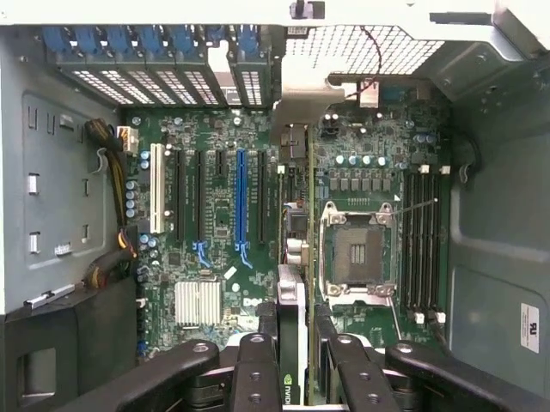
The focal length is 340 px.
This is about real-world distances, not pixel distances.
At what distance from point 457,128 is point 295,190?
167 millimetres

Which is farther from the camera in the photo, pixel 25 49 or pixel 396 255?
pixel 396 255

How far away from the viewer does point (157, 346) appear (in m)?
0.34

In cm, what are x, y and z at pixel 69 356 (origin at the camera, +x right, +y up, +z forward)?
(-13.4, -9.6, 21.9)

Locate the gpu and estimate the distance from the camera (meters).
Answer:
(293, 335), 0.134 meters

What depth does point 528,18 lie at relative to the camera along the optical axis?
18.7 centimetres

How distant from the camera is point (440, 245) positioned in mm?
336

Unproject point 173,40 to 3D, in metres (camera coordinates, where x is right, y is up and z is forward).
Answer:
(-0.066, 0.112, 0.221)

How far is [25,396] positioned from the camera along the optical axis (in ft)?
0.70

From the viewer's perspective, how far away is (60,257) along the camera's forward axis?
0.809 ft

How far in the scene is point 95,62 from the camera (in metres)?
0.23

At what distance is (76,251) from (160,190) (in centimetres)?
9.1

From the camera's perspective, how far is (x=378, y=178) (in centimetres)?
33.3

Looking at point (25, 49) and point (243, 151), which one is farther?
point (243, 151)

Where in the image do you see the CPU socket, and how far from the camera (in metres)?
(357, 252), 0.335 metres

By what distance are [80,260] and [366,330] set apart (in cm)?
27.0

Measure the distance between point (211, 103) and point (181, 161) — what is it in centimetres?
6.3

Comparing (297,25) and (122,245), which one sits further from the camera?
(122,245)

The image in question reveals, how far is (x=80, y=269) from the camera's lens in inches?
10.64
